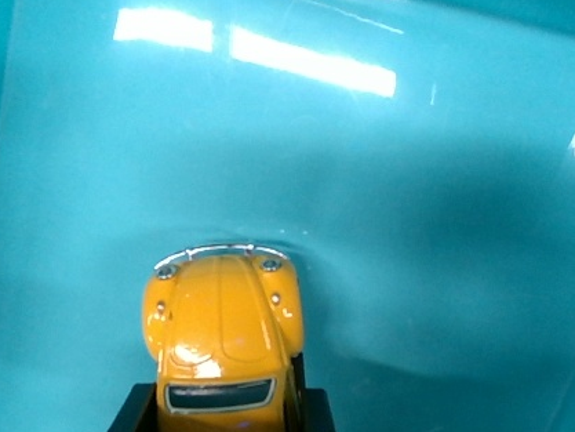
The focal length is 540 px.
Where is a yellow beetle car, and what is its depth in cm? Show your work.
Pixel: (222, 320)
Edge pixels: (159, 404), (298, 400)
Size in the image = √((298 − 159)² + (404 − 400)²) = 139 px
True size ≈ 3.8 cm
Depth = focal length × true size / size in the image = 540 × 3.8 / 139 = 14.8 cm
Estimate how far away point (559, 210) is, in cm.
17.0
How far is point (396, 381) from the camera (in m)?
0.19
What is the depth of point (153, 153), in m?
0.19
